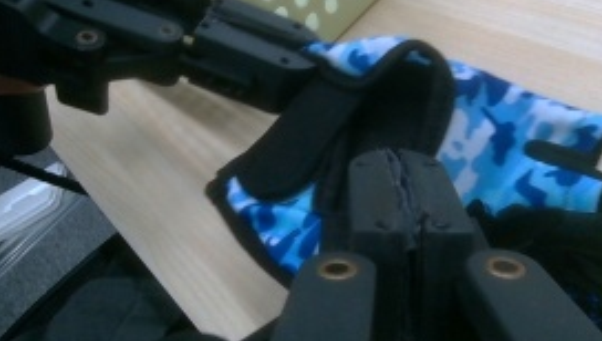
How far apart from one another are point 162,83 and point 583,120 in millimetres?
131

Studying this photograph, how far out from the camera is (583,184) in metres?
0.131

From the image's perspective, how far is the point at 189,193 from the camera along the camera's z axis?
24.6 centimetres

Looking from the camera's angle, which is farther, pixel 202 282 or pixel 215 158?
pixel 215 158

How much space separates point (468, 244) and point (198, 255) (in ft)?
0.547

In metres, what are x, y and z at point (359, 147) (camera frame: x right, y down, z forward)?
(0.018, -0.007, 0.149)

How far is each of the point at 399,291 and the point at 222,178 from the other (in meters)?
0.088

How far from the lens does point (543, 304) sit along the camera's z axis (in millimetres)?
59

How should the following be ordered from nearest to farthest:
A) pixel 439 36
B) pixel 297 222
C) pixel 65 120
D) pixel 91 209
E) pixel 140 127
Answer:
pixel 297 222
pixel 439 36
pixel 140 127
pixel 65 120
pixel 91 209

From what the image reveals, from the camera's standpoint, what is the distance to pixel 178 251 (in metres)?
0.227

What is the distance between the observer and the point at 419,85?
0.479 feet

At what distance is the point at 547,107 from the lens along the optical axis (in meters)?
0.141

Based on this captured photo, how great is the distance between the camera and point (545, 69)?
200 millimetres

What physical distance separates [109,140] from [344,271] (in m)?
0.259

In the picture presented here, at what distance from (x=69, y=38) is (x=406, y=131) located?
0.099 meters

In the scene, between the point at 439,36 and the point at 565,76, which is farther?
the point at 439,36

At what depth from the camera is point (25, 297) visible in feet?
4.046

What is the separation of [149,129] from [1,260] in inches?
50.97

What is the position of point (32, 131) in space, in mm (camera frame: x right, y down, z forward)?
(-113, -17, 214)

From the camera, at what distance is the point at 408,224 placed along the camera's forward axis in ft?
0.259

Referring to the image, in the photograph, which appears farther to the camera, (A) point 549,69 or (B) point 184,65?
(A) point 549,69

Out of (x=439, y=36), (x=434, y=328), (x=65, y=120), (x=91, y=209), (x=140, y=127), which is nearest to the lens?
(x=434, y=328)

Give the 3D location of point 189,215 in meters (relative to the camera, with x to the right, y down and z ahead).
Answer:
(-0.053, 0.021, 0.237)
